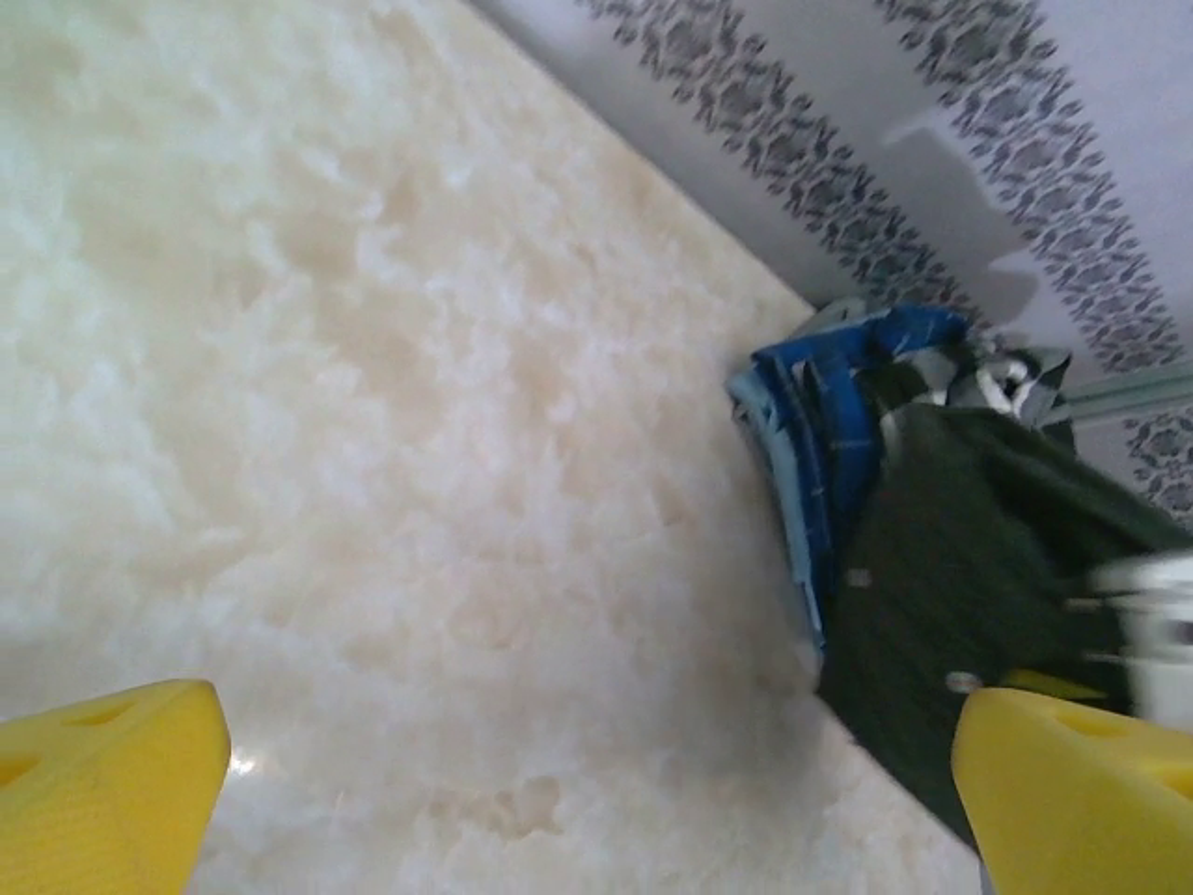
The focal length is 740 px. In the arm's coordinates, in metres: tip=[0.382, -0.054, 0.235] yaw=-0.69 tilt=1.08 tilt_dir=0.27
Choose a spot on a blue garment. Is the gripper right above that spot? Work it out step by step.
Blue garment: pixel (839, 403)
Spot straight below the gripper: (100, 717)
Error right in the picture ≈ 0.362 m
Error up in the picture ≈ 0.199 m
Picture right, in the arm's axes = (cos(yaw), sin(yaw)) = (cos(-0.69), sin(-0.69)) = (0.771, -0.637)
Picture up, in the arm's axes = (-sin(yaw), cos(yaw)) = (0.637, 0.771)
Move = error right × picture right + error up × picture up = 0.362 × (0.771, -0.637) + 0.199 × (0.637, 0.771) = (0.406, -0.077) m
New position = tip + move = (0.382, -0.054) + (0.406, -0.077) = (0.788, -0.131) m
Length of the move = √(0.406² + (-0.077)²) = 0.413 m
Lined up (within 0.02 m)? 0.413 ≥ 0.02, so no
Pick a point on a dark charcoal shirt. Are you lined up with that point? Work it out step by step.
Dark charcoal shirt: pixel (970, 560)
Spot straight below the gripper: (100, 717)
Error right in the picture ≈ 0.280 m
Error up in the picture ≈ 0.069 m
Picture right, in the arm's axes = (cos(yaw), sin(yaw)) = (cos(-0.69), sin(-0.69)) = (0.771, -0.637)
Picture up, in the arm's axes = (-sin(yaw), cos(yaw)) = (0.637, 0.771)
Move = error right × picture right + error up × picture up = 0.280 × (0.771, -0.637) + 0.069 × (0.637, 0.771) = (0.260, -0.125) m
New position = tip + move = (0.382, -0.054) + (0.260, -0.125) = (0.642, -0.179) m
Length of the move = √(0.260² + (-0.125)²) = 0.288 m
Lined up (within 0.02 m)? 0.288 ≥ 0.02, so no
